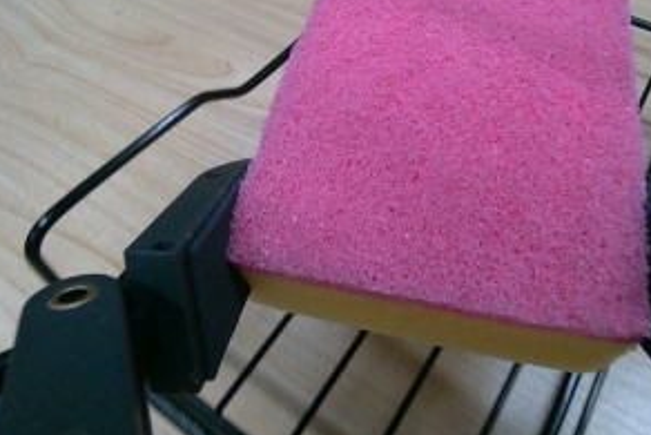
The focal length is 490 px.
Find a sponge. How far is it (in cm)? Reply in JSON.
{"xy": [438, 226], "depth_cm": 7.9}
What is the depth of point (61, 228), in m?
0.18
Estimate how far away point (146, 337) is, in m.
0.07
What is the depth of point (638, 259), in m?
0.08
